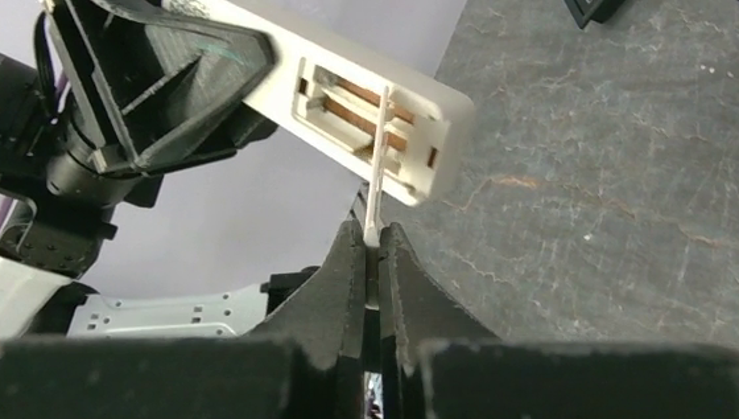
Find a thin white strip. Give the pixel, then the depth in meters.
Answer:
(379,147), 0.160 meters

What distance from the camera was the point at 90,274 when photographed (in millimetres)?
808

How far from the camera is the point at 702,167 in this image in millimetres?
321

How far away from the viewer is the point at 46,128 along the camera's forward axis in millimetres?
305

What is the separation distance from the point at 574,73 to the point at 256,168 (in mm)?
477

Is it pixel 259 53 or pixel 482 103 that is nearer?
pixel 259 53

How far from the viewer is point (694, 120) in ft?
1.093

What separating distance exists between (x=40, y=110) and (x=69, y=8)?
0.075 m

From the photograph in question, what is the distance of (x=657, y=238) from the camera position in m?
0.340

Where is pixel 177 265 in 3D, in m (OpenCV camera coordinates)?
(-0.275, 0.078, 0.831)

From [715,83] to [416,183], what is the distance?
253 mm

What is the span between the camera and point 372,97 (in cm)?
18.0

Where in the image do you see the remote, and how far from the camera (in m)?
(451, 134), 0.164 m

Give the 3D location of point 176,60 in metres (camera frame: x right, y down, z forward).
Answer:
(-0.079, -0.061, 0.230)

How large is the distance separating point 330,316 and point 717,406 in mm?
61

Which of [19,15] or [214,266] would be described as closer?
[19,15]

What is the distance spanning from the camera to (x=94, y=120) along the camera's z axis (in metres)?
0.247

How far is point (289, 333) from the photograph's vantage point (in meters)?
0.079

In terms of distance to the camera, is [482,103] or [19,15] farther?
[19,15]
